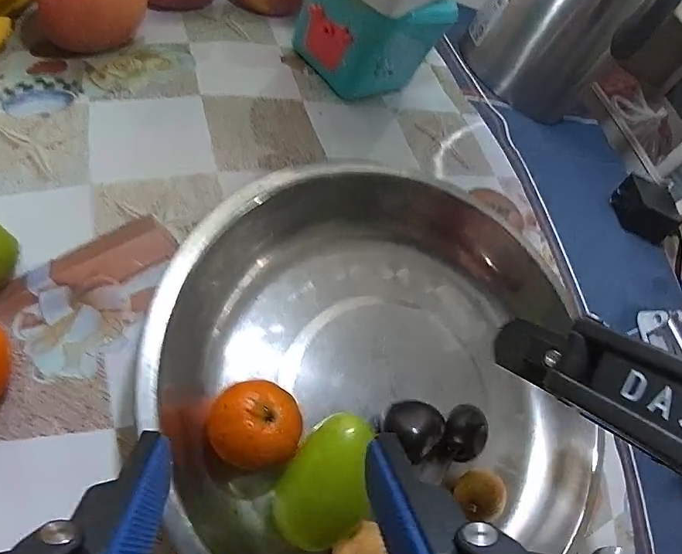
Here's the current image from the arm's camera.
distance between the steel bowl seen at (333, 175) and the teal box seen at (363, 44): 10.5 centimetres
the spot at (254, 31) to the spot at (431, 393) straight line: 27.8 centimetres
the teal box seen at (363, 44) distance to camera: 26.9 centimetres
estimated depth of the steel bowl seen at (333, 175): 22.7 centimetres
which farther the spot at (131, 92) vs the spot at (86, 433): the spot at (131, 92)
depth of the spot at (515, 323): 16.9 centimetres
